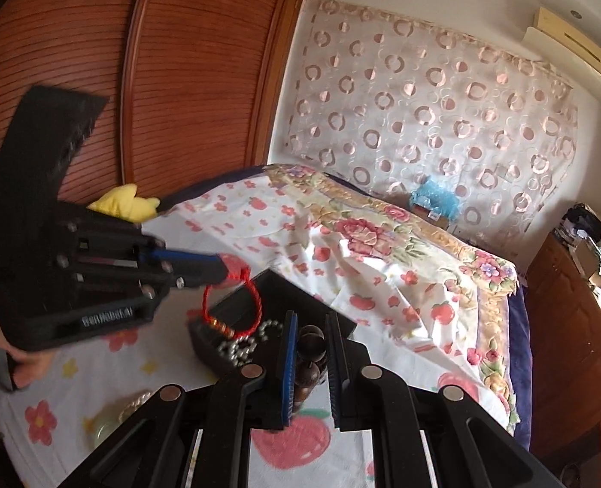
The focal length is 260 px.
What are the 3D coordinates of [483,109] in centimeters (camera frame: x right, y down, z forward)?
(123.9, -94.6, 131.8)

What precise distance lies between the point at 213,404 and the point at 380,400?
47 mm

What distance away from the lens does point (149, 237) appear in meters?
0.157

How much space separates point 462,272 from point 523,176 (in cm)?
109.9

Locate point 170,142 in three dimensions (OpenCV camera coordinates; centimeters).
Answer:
(-49.3, -38.8, 86.3)

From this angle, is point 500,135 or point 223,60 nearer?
point 223,60

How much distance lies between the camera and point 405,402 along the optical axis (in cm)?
5.9

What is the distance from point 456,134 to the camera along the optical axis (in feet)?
4.973

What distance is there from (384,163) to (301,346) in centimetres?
199.9

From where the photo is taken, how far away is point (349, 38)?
1.542 m

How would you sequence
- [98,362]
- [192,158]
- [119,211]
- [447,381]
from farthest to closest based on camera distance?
[192,158], [119,211], [447,381], [98,362]

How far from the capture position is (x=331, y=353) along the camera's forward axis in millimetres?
87

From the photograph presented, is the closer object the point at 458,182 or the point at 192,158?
the point at 192,158

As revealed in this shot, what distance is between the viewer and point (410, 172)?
181.7 centimetres

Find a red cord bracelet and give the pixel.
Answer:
(231, 305)

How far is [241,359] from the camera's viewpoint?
25.7 cm

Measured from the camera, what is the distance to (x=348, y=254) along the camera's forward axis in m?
0.891

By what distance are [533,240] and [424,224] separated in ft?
3.796
